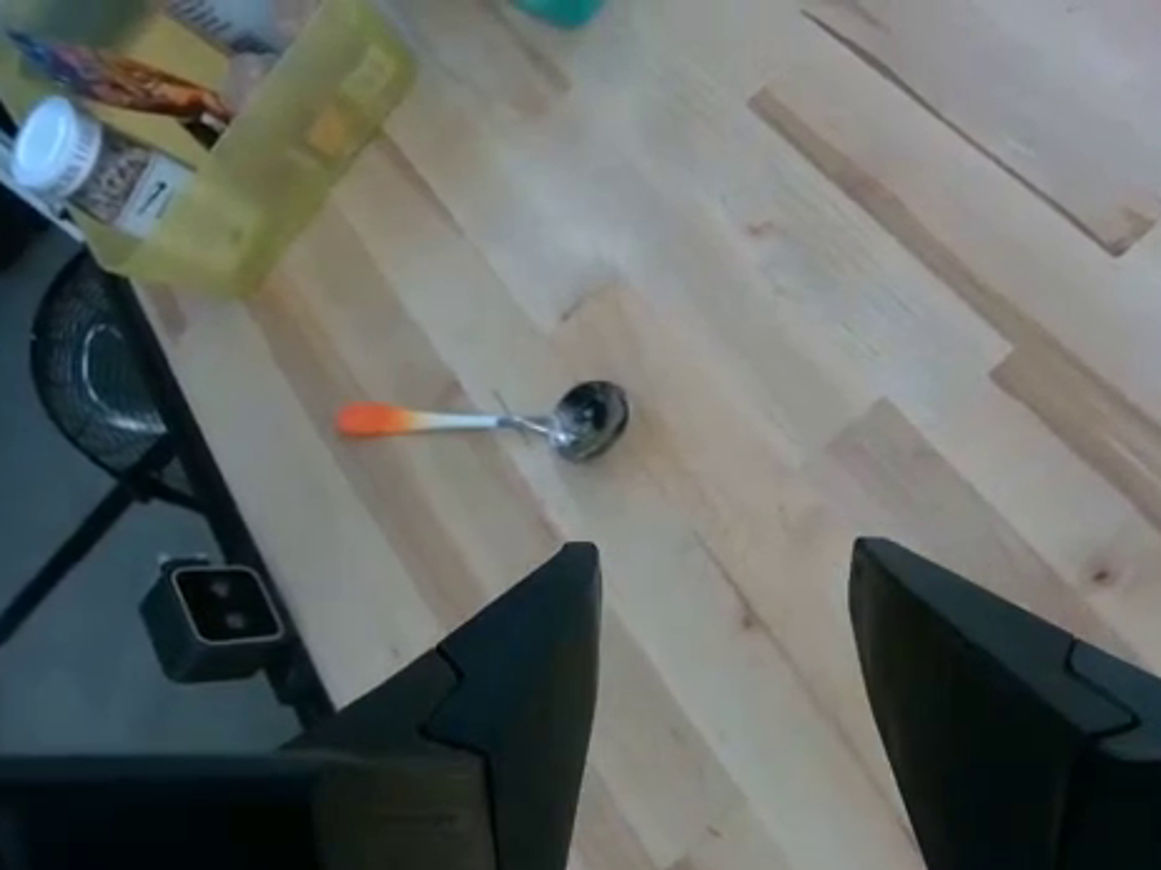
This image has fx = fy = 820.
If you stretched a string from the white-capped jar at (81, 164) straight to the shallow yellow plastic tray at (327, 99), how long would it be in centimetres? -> 11 cm
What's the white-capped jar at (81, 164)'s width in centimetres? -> 4 cm
